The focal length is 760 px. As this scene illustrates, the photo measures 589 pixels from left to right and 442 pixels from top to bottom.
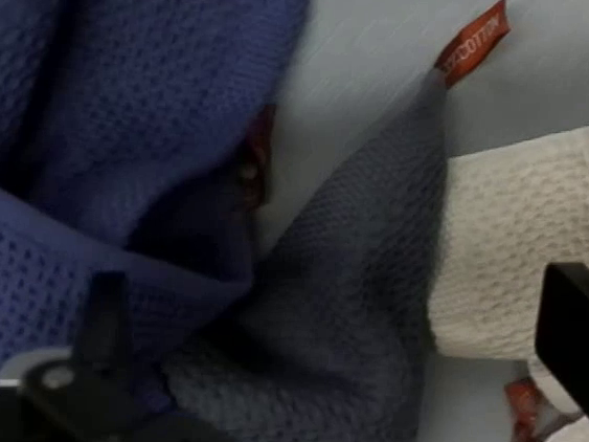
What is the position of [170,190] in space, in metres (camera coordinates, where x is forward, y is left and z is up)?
(0.219, 0.036, 0.009)

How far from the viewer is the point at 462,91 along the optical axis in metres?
0.286

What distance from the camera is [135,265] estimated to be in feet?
0.643

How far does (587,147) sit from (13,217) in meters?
0.200

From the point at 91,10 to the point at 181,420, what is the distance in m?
0.183

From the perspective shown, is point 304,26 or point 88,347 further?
point 304,26

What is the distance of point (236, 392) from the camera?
0.247 meters

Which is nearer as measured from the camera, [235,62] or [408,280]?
[235,62]

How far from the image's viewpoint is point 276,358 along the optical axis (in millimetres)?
278

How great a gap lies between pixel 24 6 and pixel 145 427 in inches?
6.32

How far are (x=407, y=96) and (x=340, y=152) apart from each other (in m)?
0.031

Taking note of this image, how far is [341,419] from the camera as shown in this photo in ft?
0.841

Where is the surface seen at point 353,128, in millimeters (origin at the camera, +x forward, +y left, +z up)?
(282, -20, 34)

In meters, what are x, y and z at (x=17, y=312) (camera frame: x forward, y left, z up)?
(0.190, 0.072, -0.024)

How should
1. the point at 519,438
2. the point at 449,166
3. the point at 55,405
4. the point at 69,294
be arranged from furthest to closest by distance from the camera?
the point at 519,438 > the point at 449,166 > the point at 69,294 > the point at 55,405

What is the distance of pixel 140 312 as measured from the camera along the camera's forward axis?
20.5 centimetres

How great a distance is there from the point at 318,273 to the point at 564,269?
12.4 centimetres

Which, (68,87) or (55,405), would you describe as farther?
(68,87)

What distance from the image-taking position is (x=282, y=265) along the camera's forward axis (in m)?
0.286

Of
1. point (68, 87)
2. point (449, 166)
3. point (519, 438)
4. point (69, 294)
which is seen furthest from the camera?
point (519, 438)

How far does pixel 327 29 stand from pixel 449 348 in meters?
0.126

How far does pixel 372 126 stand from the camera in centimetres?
28.3

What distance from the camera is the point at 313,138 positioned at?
280 millimetres
